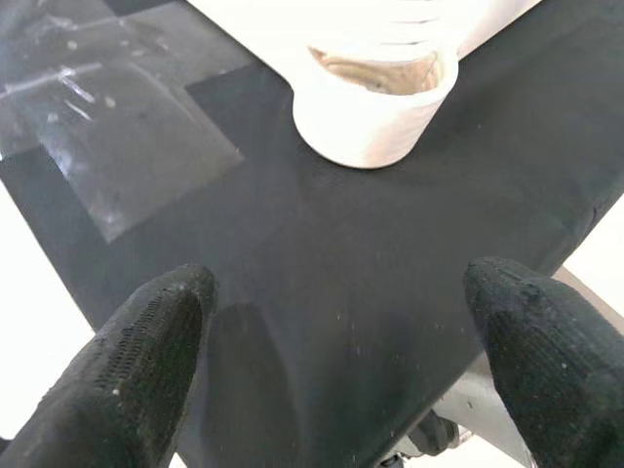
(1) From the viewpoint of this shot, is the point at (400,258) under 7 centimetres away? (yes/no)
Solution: no
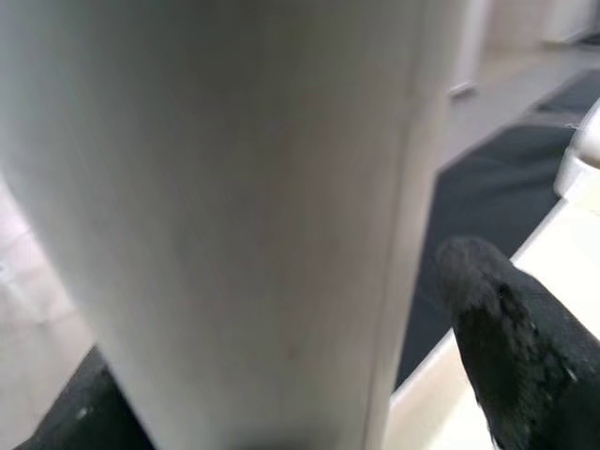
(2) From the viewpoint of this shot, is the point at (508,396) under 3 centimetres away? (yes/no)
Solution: no
